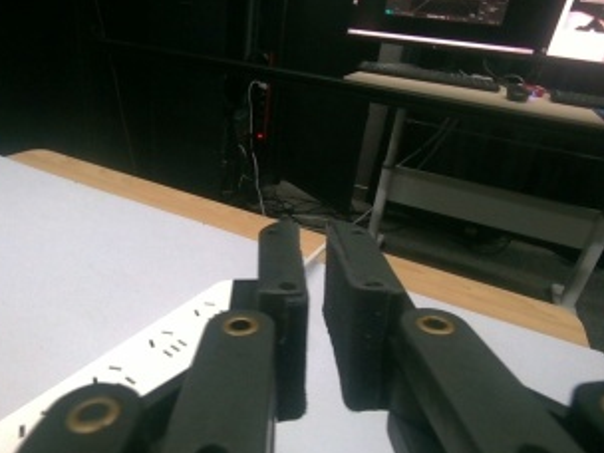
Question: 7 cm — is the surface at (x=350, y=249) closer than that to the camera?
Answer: nope

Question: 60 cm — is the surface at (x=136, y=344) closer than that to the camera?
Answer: yep

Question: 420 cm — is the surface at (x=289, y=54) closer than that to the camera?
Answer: yep

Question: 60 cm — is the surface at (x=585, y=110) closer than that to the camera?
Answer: nope

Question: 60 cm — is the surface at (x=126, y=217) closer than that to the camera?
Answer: yep

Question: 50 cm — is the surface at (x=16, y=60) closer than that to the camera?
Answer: nope

